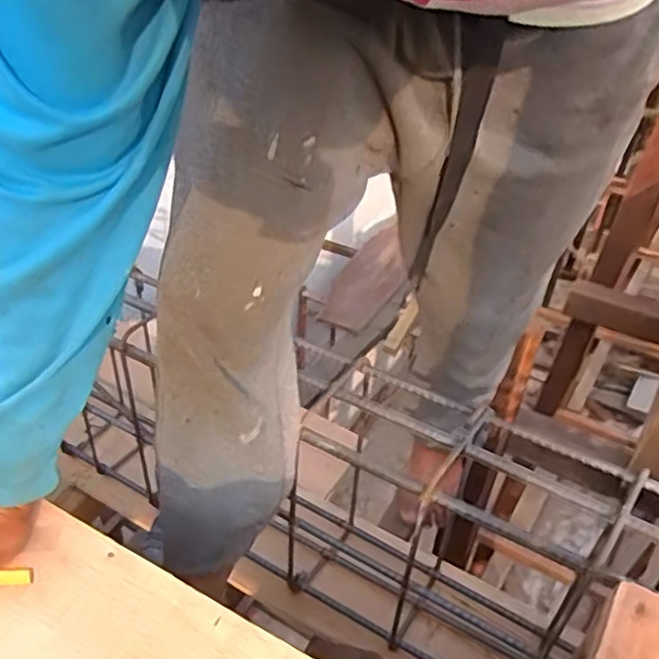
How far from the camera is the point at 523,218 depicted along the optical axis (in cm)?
67.3

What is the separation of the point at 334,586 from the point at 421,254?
20.35 inches

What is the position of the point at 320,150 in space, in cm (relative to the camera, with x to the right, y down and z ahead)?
(-1.1, -12.9, 50.9)

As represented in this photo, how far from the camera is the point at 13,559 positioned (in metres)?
0.45

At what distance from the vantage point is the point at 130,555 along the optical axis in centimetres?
46.1

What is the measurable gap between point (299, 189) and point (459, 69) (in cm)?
16.6

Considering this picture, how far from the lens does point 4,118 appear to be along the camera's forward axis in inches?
12.07

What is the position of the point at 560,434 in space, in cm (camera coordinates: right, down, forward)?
(38.3, 18.6, 119.1)

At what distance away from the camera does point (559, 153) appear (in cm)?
64.2

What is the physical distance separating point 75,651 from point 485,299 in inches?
20.73

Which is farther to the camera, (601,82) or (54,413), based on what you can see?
(601,82)

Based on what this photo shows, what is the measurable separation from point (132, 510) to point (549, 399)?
47.07 inches

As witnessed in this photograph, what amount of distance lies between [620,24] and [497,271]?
0.22m

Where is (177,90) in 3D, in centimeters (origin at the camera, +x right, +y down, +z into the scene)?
(-8.2, -12.4, 35.6)

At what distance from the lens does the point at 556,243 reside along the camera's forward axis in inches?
27.98

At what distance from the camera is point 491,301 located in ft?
2.42

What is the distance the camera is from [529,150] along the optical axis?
63.0 cm

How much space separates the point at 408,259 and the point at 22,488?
46.5cm

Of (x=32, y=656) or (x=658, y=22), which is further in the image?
(x=658, y=22)

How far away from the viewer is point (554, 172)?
2.131ft
